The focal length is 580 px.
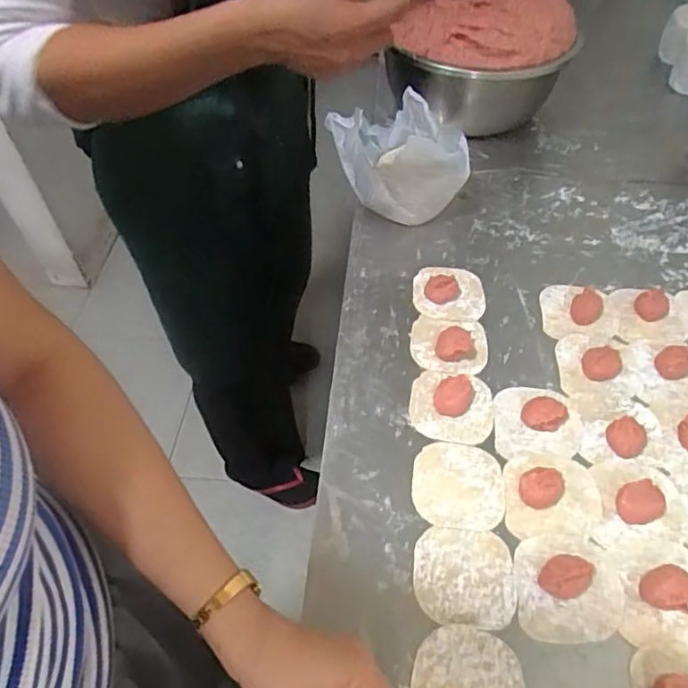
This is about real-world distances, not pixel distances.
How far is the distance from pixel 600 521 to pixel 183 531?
334 millimetres

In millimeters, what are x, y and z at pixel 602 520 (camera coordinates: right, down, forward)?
(215, 146, 480)

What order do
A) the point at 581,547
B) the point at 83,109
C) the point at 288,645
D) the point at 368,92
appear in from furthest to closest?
the point at 368,92 → the point at 83,109 → the point at 581,547 → the point at 288,645

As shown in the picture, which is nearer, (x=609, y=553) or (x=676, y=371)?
(x=609, y=553)

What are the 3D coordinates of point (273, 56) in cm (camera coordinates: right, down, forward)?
(-5.8, -23.8, 46.9)

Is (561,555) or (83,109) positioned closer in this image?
(561,555)

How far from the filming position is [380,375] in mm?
579

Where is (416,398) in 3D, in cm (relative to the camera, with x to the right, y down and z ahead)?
(7.0, 5.2, 55.7)

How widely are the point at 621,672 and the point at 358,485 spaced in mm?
234

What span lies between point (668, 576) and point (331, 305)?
47.14 inches

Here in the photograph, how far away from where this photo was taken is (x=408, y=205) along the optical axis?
2.197 feet

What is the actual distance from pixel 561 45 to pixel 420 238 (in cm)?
29.7

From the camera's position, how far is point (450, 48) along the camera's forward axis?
2.398 feet

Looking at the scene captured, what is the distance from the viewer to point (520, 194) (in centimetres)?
73.3

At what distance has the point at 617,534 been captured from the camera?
47.4 cm

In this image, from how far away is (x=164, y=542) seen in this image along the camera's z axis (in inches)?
14.27

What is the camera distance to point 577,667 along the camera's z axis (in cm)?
42.0

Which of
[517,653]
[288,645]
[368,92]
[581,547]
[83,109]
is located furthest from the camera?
[368,92]

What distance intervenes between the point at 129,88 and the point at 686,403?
595 mm

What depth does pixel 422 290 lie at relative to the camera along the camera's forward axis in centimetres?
63.7

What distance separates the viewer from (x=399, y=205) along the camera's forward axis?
67.5 centimetres

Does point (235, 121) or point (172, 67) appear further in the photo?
point (235, 121)

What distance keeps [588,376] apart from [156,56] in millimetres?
491
